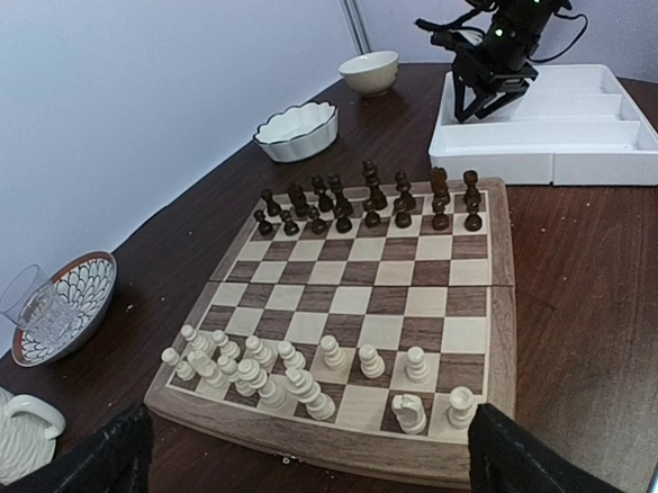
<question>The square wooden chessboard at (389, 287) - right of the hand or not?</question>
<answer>Yes</answer>
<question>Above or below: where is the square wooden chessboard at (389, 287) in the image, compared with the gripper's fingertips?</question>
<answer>Above</answer>
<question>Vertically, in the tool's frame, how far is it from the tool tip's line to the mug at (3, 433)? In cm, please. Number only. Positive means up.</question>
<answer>-18.7</answer>
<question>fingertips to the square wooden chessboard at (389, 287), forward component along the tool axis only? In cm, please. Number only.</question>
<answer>19.0</answer>
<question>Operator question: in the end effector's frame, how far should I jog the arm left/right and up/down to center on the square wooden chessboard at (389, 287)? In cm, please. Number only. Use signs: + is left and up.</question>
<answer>-6.2, -7.4</answer>
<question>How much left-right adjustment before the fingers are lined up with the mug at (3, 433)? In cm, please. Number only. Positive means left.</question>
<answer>29.2</answer>
